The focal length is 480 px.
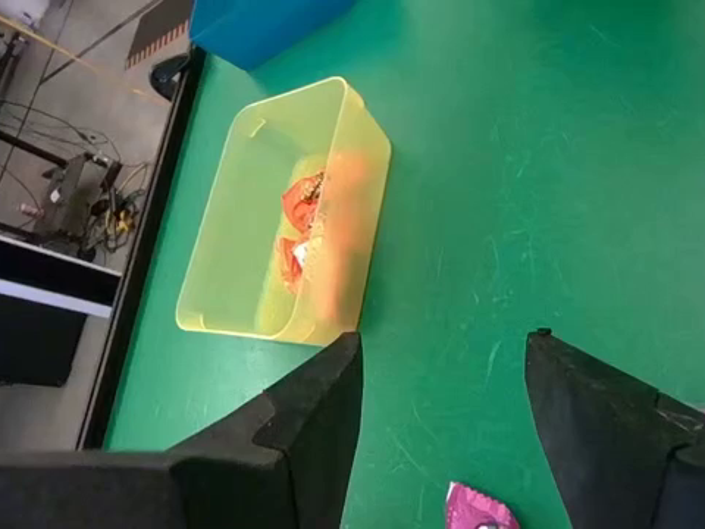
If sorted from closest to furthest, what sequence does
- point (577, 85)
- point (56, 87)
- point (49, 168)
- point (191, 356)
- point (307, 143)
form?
point (577, 85)
point (307, 143)
point (191, 356)
point (49, 168)
point (56, 87)

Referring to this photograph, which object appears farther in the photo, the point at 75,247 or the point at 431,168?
the point at 75,247

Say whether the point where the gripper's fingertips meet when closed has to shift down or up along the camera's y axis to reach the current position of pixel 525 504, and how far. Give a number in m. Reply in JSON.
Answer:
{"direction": "down", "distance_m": 0.099}

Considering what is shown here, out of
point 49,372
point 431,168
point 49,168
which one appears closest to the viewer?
point 431,168

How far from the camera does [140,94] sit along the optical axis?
3184mm

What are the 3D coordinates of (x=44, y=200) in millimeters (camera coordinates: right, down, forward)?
(-1946, -406, 3229)

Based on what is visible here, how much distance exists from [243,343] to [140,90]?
329.1 centimetres

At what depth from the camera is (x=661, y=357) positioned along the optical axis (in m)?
0.207

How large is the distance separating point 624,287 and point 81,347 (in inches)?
108.06

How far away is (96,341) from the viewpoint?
242.9 cm

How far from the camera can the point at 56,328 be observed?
2468mm

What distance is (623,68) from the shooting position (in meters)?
0.266

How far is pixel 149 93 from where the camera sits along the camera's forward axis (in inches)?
122.06

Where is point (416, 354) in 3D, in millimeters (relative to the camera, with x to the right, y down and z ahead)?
(40, 56, 294)

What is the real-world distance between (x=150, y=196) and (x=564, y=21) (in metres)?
0.471

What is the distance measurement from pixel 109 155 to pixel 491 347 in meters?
3.382

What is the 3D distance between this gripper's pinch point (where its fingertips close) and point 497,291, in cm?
17.7

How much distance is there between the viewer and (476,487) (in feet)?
0.801

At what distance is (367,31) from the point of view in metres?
0.439

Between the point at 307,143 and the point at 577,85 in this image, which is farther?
the point at 307,143

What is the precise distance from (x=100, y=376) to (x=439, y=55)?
1.474ft

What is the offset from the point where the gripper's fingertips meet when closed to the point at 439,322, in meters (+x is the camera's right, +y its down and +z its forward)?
(0.033, 0.016, 0.183)

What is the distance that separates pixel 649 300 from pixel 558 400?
17.3 cm

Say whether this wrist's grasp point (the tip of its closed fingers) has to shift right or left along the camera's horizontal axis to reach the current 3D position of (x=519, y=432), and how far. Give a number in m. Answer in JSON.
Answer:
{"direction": "right", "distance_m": 0.066}

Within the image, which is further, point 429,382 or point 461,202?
point 461,202

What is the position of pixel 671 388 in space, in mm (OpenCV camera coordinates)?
(146, 57, 201)

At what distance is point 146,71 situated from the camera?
3.251 metres
